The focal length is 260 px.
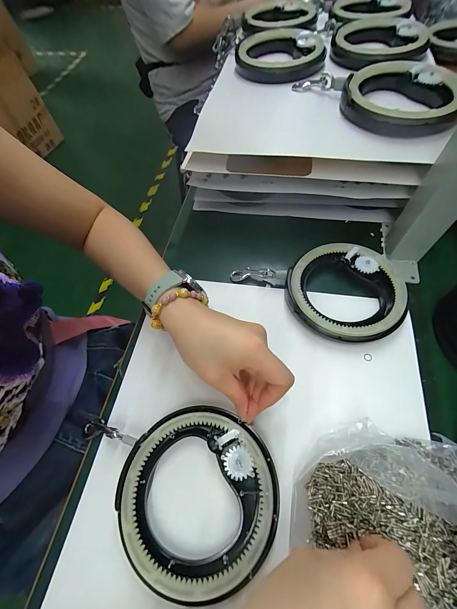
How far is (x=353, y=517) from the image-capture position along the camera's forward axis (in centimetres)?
20.6

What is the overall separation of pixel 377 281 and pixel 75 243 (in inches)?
14.23

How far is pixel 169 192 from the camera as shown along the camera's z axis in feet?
5.757

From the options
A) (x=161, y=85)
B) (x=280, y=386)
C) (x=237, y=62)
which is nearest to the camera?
(x=280, y=386)

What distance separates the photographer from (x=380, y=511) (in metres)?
0.205

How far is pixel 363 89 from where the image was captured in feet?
1.028

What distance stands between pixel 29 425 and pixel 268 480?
28.0 cm

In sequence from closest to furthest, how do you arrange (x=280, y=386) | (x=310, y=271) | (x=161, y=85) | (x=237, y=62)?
(x=280, y=386)
(x=310, y=271)
(x=237, y=62)
(x=161, y=85)

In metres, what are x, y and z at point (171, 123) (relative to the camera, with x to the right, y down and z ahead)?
(-0.216, -0.686, 1.003)

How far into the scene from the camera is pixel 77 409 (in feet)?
1.083

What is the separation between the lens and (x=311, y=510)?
21.2 centimetres

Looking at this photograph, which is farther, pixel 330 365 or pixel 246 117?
pixel 246 117

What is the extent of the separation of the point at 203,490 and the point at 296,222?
0.353 m

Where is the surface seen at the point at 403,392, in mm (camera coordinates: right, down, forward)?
(169, 85, 255)

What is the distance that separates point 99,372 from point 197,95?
91.7 cm

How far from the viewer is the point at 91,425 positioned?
27.1 centimetres

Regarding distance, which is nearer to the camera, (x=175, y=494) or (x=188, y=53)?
(x=175, y=494)

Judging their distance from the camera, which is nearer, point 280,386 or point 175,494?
point 280,386

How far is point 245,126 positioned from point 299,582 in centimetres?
67.4

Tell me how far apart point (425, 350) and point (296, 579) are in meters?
0.270

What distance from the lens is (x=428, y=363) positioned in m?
0.309

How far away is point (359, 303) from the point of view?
319 mm

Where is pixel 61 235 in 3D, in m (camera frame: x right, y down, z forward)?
(-0.193, -0.080, 0.306)
